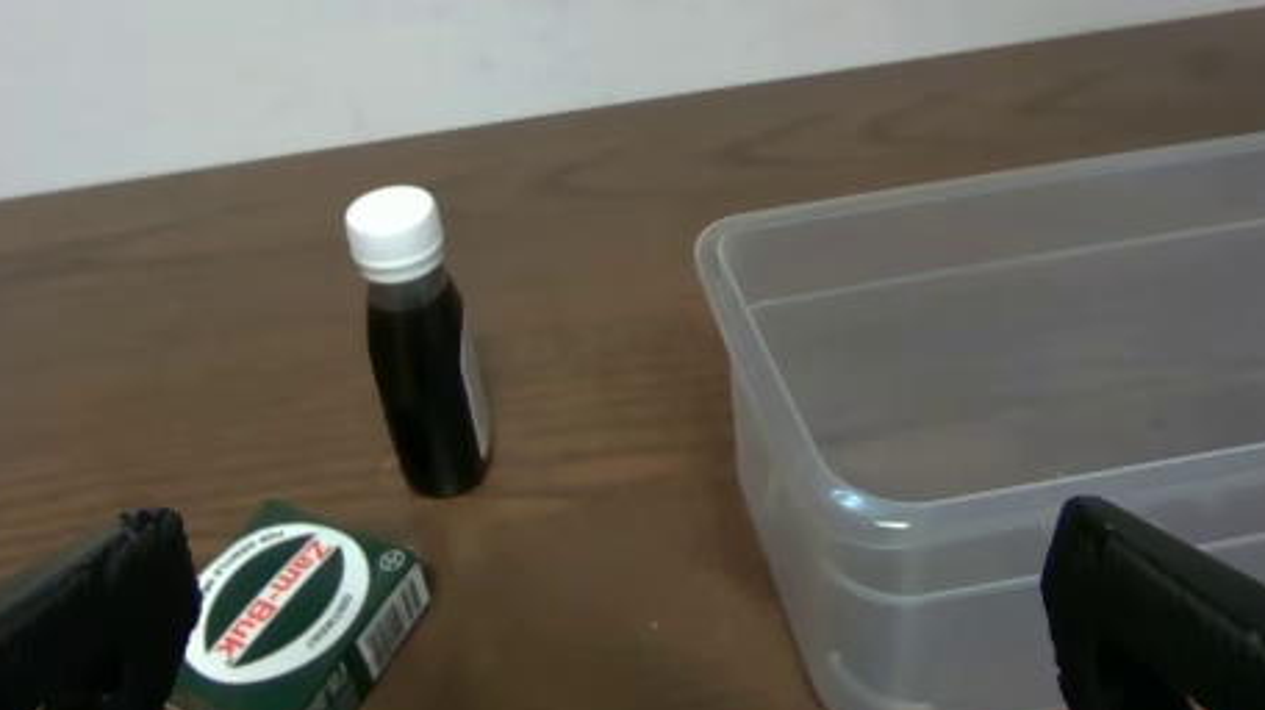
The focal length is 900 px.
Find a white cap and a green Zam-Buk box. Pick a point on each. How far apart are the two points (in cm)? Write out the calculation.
White cap: pixel (389, 217), depth ≈ 29.8 cm
Green Zam-Buk box: pixel (317, 594), depth ≈ 27.9 cm
Offset across the image ≈ 11.9 cm
Depth offset = 29.8 - 27.9 = 1.9 cm
Straight-line distance = sqrt(offset across the image^2 + depth offset^2) = sqrt(11.9^2 + 1.9^2) = 12.1 cm
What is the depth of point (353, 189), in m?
0.560
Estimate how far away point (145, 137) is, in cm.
59.0
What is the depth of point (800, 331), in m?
0.329
